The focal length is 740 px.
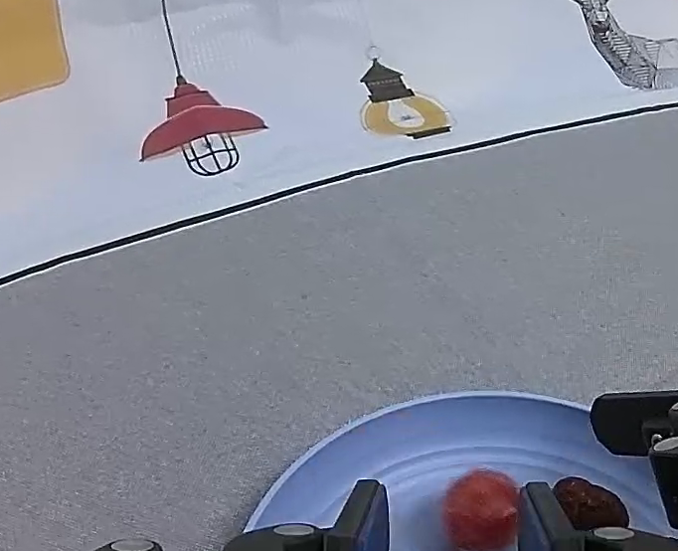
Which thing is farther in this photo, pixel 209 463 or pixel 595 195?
pixel 595 195

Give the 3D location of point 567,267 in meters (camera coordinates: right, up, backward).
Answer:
(0.124, 0.005, -0.391)

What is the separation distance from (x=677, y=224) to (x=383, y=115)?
0.667 ft

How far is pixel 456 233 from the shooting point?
407 millimetres

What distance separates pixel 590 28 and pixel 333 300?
378 mm

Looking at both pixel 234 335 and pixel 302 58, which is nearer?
pixel 234 335

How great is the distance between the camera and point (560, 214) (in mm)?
428

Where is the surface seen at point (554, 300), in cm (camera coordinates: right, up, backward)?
(11.0, -1.3, -37.0)

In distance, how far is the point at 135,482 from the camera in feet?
0.918

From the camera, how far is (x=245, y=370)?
12.87 inches

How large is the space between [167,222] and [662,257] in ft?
0.929

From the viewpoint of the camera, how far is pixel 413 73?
51.1 cm

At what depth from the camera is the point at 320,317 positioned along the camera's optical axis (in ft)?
1.159

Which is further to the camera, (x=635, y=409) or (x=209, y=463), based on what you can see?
(x=209, y=463)

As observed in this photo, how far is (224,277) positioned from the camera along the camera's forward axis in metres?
0.370

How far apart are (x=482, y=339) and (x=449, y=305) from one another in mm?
27

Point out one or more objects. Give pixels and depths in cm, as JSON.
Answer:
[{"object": "round pale-blue plate", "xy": [319, 474], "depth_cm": 26.3}, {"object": "round red fruit", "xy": [480, 512], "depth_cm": 25.1}, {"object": "dark wrinkled red date", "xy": [591, 501], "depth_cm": 25.9}]

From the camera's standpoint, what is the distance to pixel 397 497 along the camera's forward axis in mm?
273
